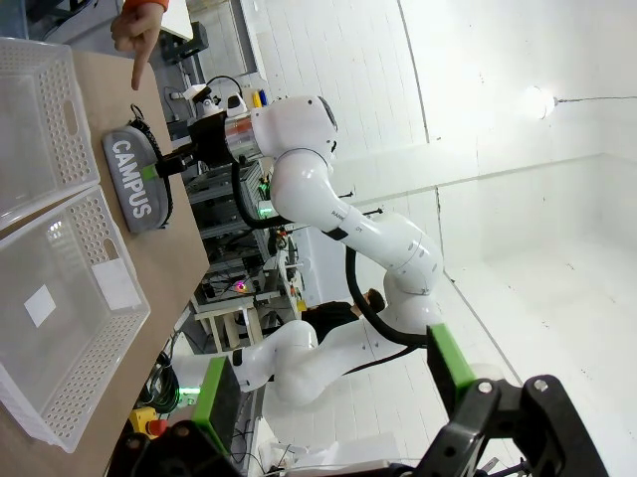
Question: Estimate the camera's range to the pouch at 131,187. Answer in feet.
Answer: Around 2.0 feet.

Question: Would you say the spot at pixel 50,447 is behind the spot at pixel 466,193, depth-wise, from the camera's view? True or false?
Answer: False.

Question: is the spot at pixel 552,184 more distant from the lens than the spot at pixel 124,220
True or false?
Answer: True.

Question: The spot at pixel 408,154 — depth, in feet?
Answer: Around 12.9 feet.

